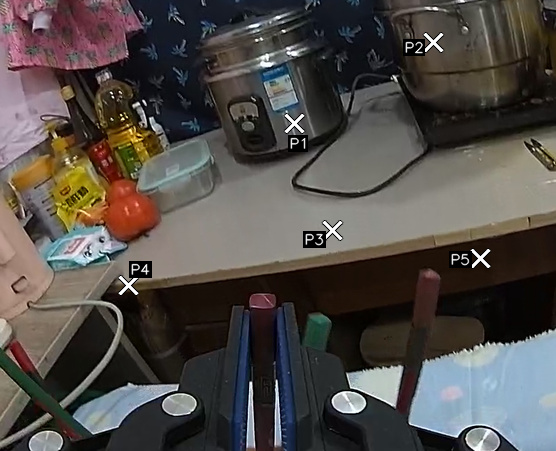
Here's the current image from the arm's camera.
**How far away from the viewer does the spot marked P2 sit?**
55.5 centimeters.

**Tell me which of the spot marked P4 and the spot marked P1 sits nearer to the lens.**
The spot marked P4.

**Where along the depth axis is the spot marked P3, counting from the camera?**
54.8 centimeters.

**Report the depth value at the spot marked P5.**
59.3 centimeters.

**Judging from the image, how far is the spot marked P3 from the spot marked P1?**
28.6 centimeters.

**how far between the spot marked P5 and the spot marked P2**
32.5 centimeters.

